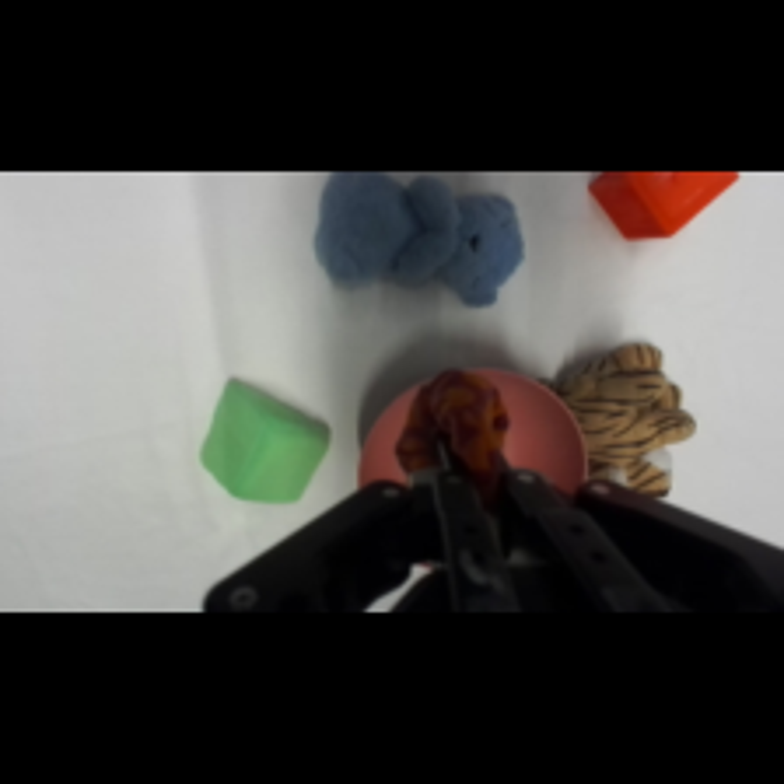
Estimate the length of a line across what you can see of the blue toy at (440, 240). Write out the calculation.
True span: about 14.4 cm
Endpoints: (323, 221), (523, 254)
Span in the image = sqrt((523 - 323)^2 + (254 - 221)^2) = 203 px
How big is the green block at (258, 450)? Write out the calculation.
True span: about 8.8 cm
Endpoints: (214, 428), (308, 475)
Span in the image = sqrt((308 - 214)^2 + (475 - 428)^2) = 105 px
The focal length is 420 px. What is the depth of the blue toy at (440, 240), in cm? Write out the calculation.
Distance = focal length * true span / span in the image = 420 * 14.4 / 203 = 29.8 cm
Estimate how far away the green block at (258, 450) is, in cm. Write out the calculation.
Distance = focal length * true span / span in the image = 420 * 8.8 / 105 = 35.2 cm
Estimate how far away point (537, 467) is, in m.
0.36
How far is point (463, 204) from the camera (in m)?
0.29
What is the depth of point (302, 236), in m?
0.33
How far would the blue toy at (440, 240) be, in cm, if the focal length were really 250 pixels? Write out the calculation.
Distance = focal length * true span / span in the image = 250 * 14.4 / 203 = 17.7 cm
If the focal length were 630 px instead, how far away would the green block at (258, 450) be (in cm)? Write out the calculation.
Distance = focal length * true span / span in the image = 630 * 8.8 / 105 = 52.8 cm
